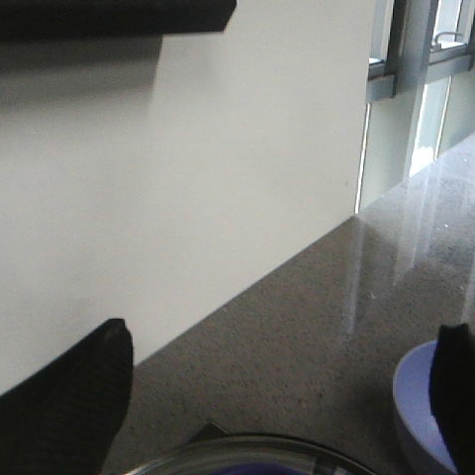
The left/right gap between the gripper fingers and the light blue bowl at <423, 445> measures 0.095 metres to the right.
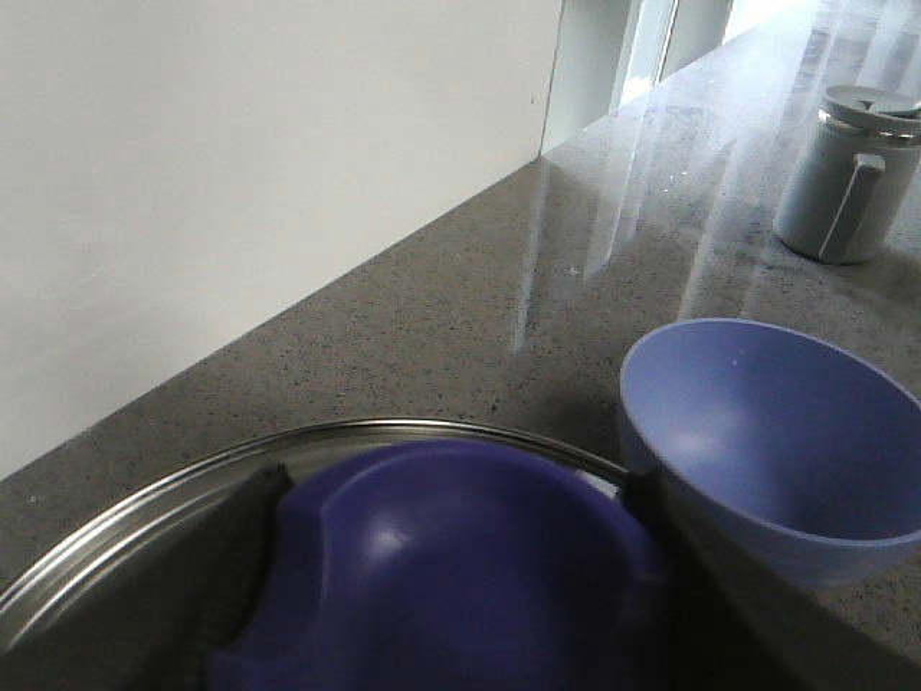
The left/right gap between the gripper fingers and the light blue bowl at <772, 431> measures 0.173 metres to the right.
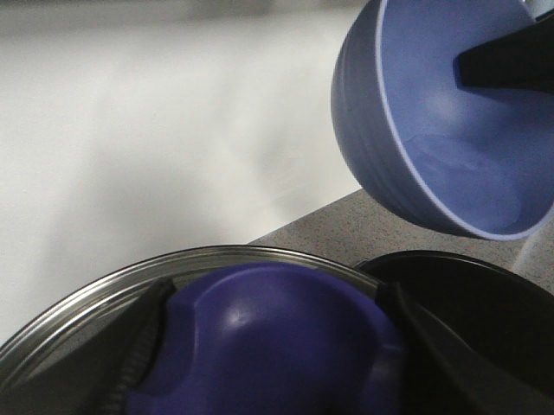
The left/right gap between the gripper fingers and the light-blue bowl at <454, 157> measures 0.106 metres to the right.
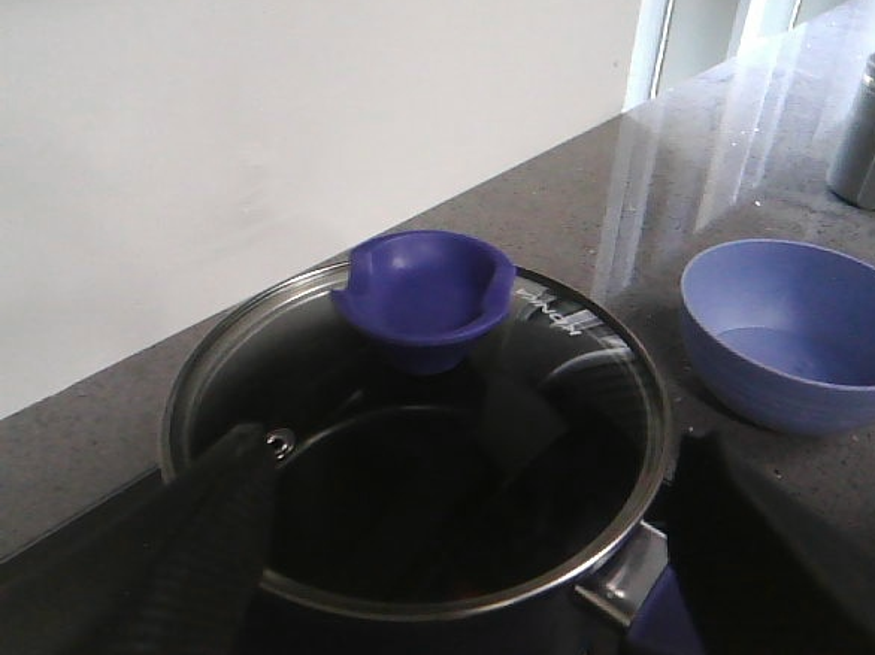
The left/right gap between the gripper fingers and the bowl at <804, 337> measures 0.226 metres to the right.
